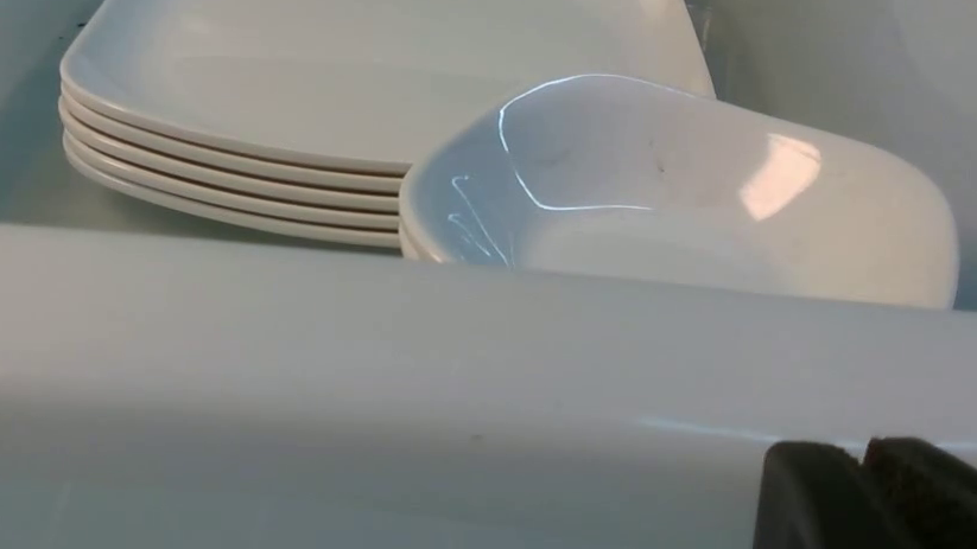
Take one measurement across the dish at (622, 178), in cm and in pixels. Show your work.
True size ≈ 12.8 cm
Edges: (426, 159), (949, 209)
Size in the image = √((949 - 426)² + (209 - 159)²) = 525 px
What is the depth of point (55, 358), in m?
0.123
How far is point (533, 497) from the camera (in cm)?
12.5
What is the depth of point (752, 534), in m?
0.129
